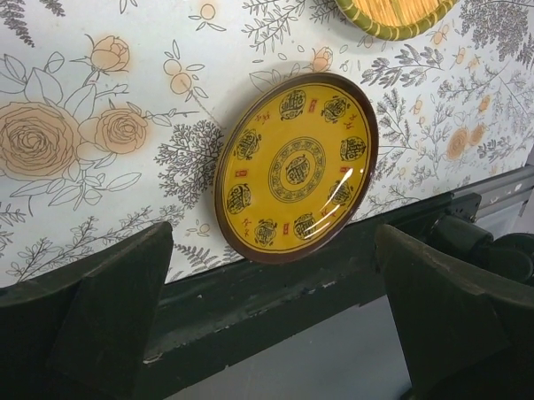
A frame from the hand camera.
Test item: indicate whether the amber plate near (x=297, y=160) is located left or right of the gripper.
Going by the photo, right.
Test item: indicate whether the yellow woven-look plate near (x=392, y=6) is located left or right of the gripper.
Going by the photo, right.
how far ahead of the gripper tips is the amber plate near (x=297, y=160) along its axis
Looks like 10.8cm.
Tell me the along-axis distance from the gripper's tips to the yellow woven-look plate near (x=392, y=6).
About 17.4cm.
